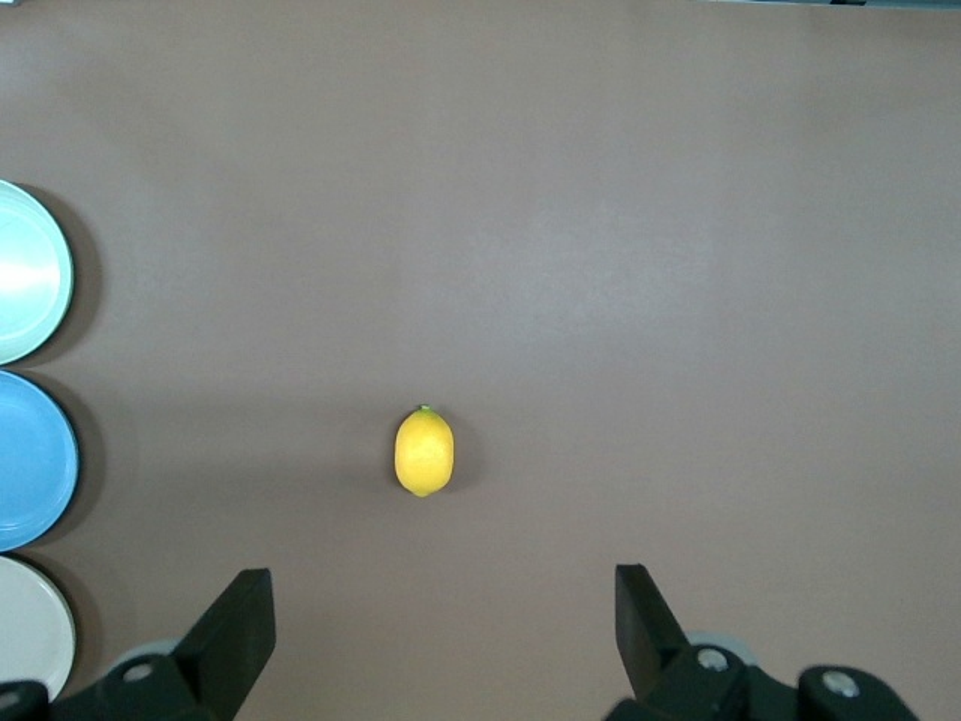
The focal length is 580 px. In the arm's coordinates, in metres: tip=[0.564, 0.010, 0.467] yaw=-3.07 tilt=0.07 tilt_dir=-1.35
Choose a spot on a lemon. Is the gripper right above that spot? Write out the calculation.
Lemon: pixel (425, 439)
Spot straight below the gripper: (475, 396)
Gap right in the picture ~ -0.050 m
Gap up in the picture ~ -0.037 m
Picture right, in the arm's axes = (cos(yaw), sin(yaw)) = (cos(-3.07), sin(-3.07)) = (-0.997, -0.072)
Picture up, in the arm's axes = (-sin(yaw), cos(yaw)) = (0.072, -0.997)
Move = gap right * picture right + gap up * picture up = -0.050 * (-0.997, -0.072) + (-0.037) * (0.072, -0.997) = (0.047, 0.040) m
New position = tip + move = (0.564, 0.010) + (0.047, 0.040) = (0.611, 0.050) m
Distance to move = sqrt(0.047**2 + 0.040**2) = 0.062 m
Lined up (within 0.02 m)? 0.062 >= 0.02, so no
